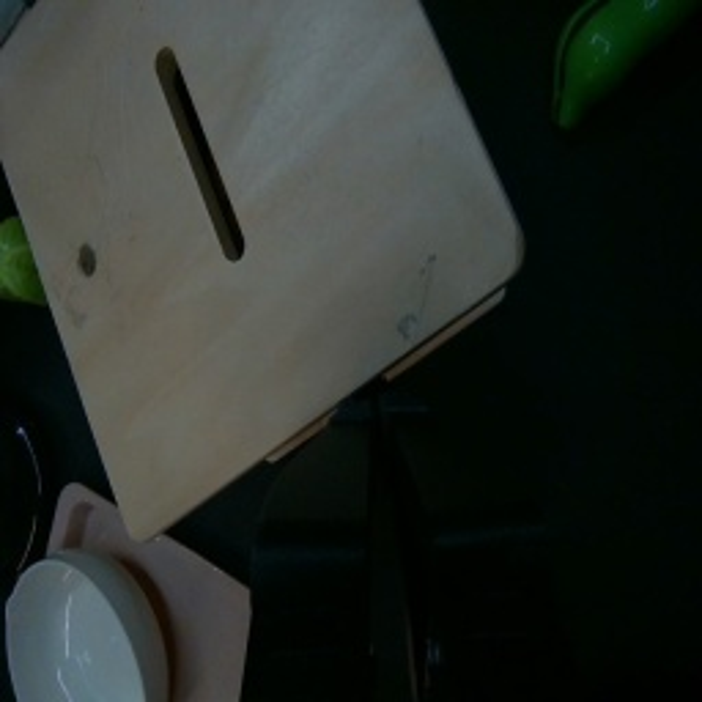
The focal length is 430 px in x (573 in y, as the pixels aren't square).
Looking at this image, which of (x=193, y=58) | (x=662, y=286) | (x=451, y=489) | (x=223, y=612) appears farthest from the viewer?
(x=223, y=612)

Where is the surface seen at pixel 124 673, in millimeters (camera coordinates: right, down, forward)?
(-147, 156, 273)

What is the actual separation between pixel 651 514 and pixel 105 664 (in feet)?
1.06

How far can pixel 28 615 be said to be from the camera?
0.28 metres

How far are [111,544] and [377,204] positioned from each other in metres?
0.27

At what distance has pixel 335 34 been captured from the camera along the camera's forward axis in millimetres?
116

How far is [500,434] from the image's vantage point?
0.21m

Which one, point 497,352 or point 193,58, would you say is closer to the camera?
point 193,58

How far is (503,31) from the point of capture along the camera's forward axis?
0.673ft

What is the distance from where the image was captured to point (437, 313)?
113 millimetres

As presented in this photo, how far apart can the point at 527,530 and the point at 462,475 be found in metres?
0.02

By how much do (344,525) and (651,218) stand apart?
19.1 cm

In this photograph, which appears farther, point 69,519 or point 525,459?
point 69,519

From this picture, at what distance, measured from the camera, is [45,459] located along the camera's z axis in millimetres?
299

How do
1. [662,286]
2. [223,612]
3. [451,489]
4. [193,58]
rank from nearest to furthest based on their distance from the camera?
1. [451,489]
2. [193,58]
3. [662,286]
4. [223,612]

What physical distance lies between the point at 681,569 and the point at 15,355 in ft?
1.36

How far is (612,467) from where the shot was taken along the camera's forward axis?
0.20 meters

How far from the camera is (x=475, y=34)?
0.686 ft

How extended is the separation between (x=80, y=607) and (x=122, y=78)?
0.866ft

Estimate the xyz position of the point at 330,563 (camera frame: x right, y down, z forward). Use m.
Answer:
(-0.004, 0.026, 0.069)

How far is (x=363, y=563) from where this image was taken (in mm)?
69

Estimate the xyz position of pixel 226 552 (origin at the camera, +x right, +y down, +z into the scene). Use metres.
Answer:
(-0.078, 0.094, 0.264)

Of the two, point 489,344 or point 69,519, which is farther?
point 69,519
